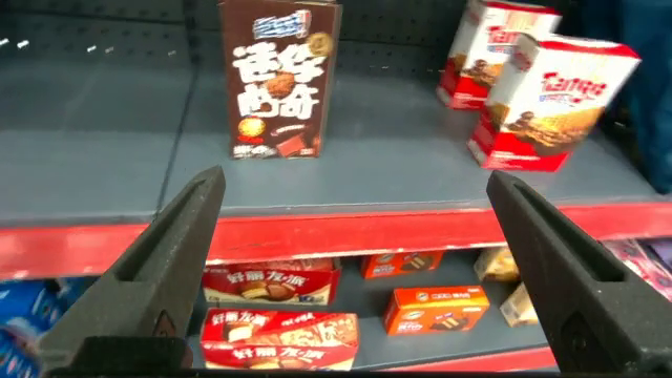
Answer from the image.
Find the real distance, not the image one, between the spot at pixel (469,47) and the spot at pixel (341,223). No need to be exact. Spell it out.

Twenty-six centimetres

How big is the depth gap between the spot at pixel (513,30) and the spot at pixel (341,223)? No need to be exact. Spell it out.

Eleven centimetres

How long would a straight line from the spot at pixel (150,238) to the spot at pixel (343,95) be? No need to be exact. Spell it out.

Thirty-six centimetres

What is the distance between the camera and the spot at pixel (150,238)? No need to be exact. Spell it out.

Nine centimetres

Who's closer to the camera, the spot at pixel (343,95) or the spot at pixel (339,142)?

The spot at pixel (339,142)

